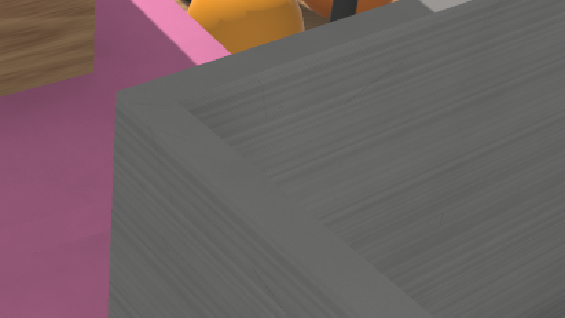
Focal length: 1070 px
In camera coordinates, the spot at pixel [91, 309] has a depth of 504 millimeters.
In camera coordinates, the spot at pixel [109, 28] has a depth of 457 millimeters.
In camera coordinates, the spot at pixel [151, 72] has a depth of 433 millimeters.
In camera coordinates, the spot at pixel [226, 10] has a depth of 654 millimeters.
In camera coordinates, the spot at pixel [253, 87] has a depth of 302 millimeters.
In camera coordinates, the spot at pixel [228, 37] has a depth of 653 millimeters.
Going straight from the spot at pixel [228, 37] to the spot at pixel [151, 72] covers 224 millimeters.
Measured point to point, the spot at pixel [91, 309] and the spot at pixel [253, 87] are 236 millimeters apart.
